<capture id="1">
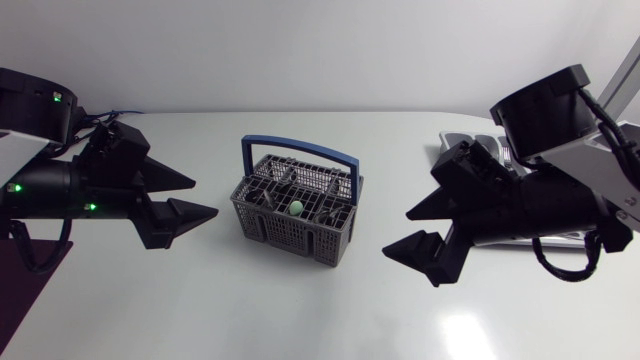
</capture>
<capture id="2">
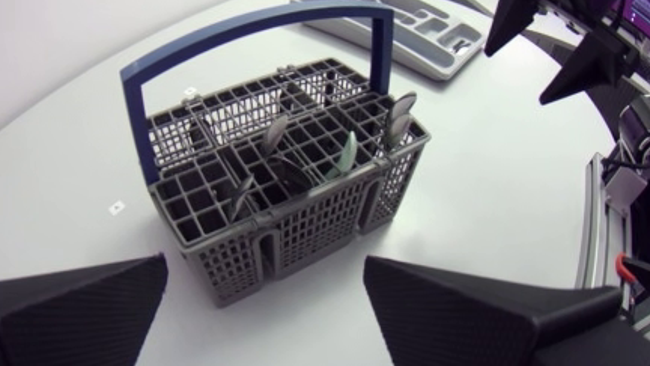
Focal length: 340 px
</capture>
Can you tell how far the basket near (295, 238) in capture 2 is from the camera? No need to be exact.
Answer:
Approximately 28 centimeters
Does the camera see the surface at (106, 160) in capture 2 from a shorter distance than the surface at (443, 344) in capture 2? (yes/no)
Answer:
No
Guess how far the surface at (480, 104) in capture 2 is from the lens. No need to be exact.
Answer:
Approximately 53 centimeters
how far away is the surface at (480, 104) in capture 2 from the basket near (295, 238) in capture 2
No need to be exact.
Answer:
Approximately 43 centimeters
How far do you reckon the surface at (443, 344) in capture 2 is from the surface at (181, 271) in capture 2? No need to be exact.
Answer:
Approximately 29 centimeters
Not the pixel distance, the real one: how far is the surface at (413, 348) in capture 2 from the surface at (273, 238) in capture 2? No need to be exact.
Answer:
Approximately 18 centimeters
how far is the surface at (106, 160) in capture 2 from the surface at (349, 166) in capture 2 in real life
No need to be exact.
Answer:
Approximately 34 centimeters
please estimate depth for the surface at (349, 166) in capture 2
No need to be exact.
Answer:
Approximately 23 centimeters
